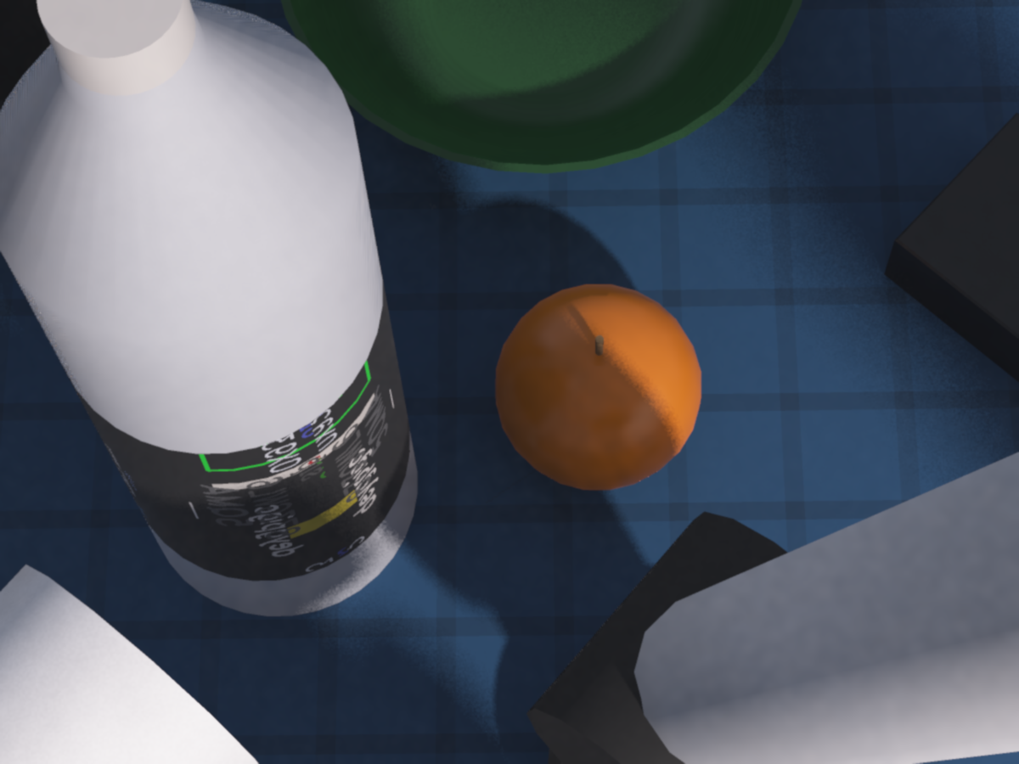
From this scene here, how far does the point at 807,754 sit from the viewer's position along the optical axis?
0.49 metres

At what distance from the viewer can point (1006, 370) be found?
0.78 metres

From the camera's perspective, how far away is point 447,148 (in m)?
0.77

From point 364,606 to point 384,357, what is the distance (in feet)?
0.46

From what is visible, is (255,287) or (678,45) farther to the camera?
(678,45)

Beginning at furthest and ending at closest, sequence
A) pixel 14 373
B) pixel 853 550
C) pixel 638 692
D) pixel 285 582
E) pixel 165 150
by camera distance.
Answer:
pixel 14 373 > pixel 285 582 > pixel 638 692 > pixel 165 150 > pixel 853 550

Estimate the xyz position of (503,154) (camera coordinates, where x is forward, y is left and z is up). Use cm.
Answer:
(78.4, 0.2, 7.5)

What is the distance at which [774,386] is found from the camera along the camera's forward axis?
30.68 inches

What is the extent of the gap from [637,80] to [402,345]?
125 mm

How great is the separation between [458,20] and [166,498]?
24.5cm

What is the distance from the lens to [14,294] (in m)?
0.80

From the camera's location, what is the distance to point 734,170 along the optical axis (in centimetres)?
80.8

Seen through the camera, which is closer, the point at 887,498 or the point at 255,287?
the point at 255,287

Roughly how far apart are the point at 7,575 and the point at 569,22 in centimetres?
26.9

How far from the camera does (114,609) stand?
757 mm

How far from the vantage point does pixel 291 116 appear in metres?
0.53

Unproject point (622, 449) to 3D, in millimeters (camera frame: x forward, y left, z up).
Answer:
(723, -34, -21)

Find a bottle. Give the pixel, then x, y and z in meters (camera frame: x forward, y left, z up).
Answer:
(214, 292), at (0.532, 0.066, 0.020)
